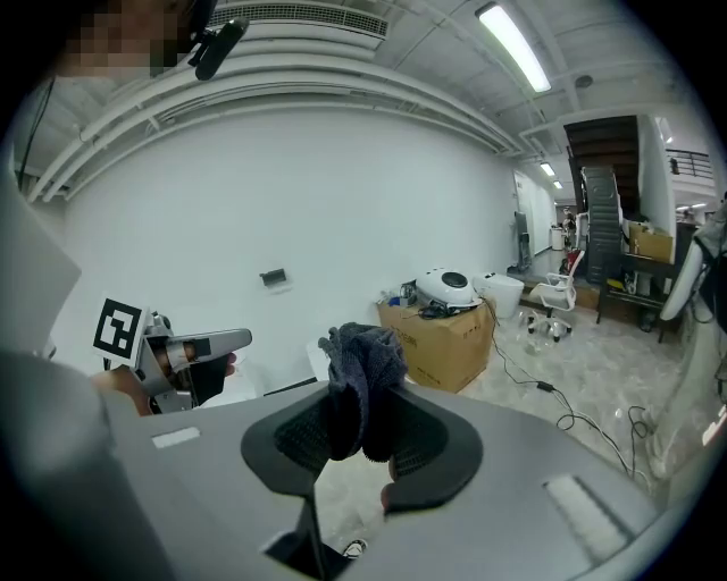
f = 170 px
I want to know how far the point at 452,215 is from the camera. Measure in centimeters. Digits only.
188.5
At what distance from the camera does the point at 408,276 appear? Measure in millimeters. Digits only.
1739
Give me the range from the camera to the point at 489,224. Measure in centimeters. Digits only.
225.4
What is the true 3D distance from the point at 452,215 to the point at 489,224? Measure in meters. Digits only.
0.960
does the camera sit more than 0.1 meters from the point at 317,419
Nope.
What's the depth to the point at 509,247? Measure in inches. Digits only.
104.9
